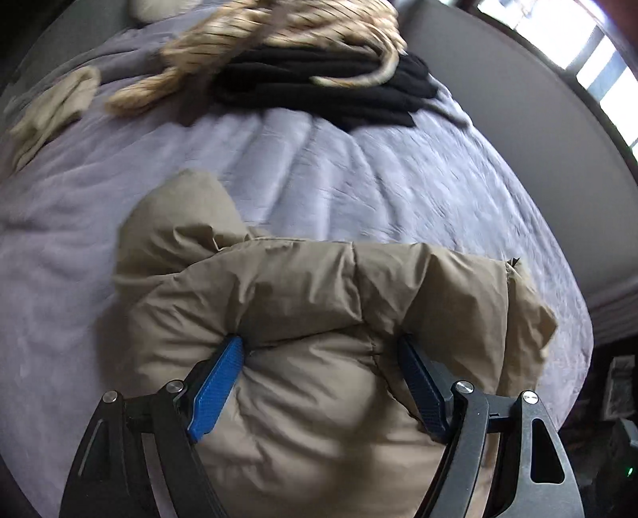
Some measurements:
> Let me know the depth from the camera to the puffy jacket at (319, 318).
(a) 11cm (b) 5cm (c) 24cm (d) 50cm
a
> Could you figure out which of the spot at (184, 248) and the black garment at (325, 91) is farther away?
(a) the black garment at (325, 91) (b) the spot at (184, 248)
a
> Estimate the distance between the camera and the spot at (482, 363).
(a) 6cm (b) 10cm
b
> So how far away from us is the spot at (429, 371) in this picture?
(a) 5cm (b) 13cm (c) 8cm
c
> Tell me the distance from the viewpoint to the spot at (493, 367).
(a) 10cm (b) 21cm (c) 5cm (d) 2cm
a
